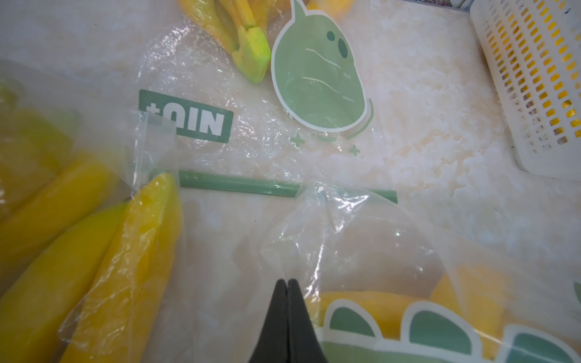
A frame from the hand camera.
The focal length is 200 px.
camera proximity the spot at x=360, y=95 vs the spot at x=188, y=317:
the spot at x=188, y=317
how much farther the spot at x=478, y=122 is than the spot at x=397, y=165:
47 mm
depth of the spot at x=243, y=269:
156 mm
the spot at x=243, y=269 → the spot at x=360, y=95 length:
200 mm
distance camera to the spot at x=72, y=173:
103 mm
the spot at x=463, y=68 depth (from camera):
291 mm
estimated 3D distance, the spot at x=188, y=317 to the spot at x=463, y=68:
425 mm
